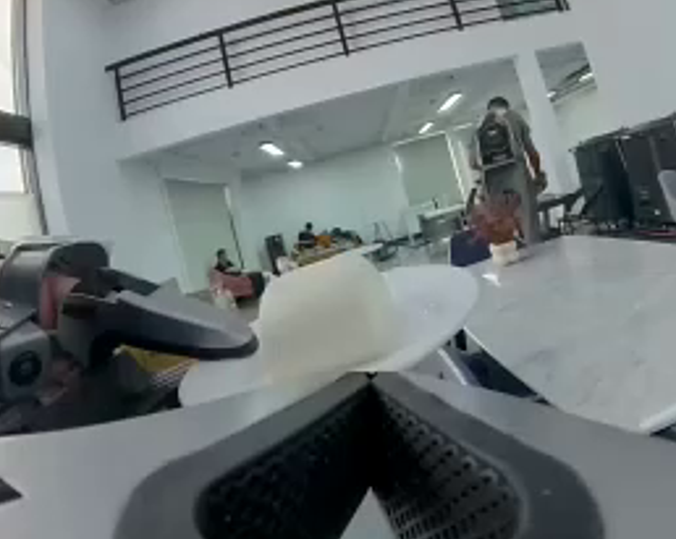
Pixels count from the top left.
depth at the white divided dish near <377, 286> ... not found
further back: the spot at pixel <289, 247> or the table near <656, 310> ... the spot at pixel <289, 247>
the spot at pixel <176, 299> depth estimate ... 23cm
